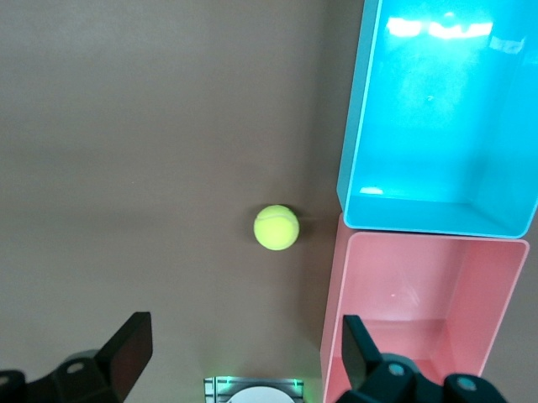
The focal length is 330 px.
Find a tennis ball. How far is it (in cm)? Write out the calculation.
Location: (275, 222)
Opposite edges: (254, 227), (298, 227)
Size in the image = 298 - 254 = 44 px
Real size ≈ 6.5 cm
Distance = focal length × real size / size in the image = 330 × 6.5 / 44 = 48.8 cm
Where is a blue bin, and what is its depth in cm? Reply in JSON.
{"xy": [440, 154], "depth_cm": 48.1}
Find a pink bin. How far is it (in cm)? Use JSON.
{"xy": [430, 295], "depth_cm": 56.4}
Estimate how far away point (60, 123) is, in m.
0.46
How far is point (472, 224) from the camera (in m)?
0.44
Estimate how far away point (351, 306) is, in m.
0.57
